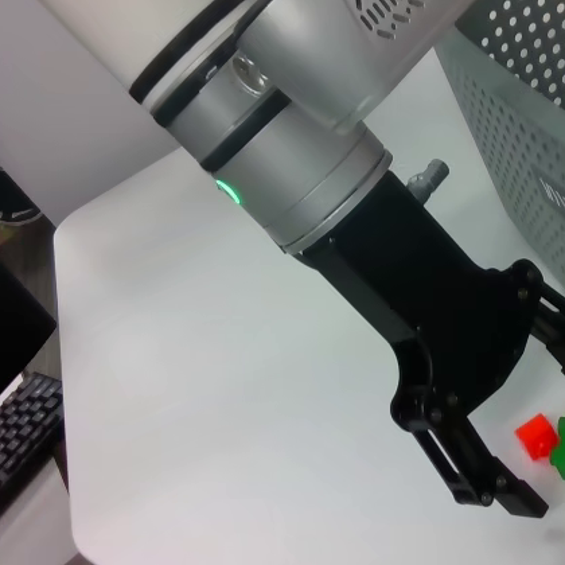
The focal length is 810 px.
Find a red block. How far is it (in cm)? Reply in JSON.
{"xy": [534, 437], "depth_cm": 36.7}
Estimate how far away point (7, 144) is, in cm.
75.4
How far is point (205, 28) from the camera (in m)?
0.232
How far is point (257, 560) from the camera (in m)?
0.402
